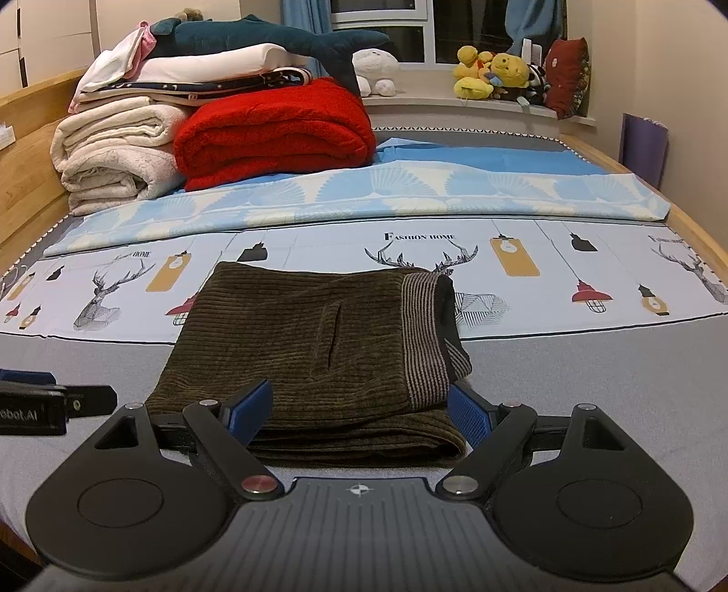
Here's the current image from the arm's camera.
Question: From the viewpoint of this shot, is the blue shark plush at (272, 38) under 15 in away? Write 1 for yes and 0 for no.
Answer: 0

Question: Is pixel (250, 234) set back farther from the camera than pixel (328, 27)? Write 1 for yes and 0 for no.
Answer: 0

Question: Who is nearer to the camera, pixel (523, 425) or pixel (128, 237)?
Answer: pixel (523, 425)

Question: What is the distance between the camera and pixel (649, 343)? No need to be exact.
Answer: about 14 in

Question: Estimate the distance from the camera to pixel (352, 94). No need to be exact.
Answer: about 35 in

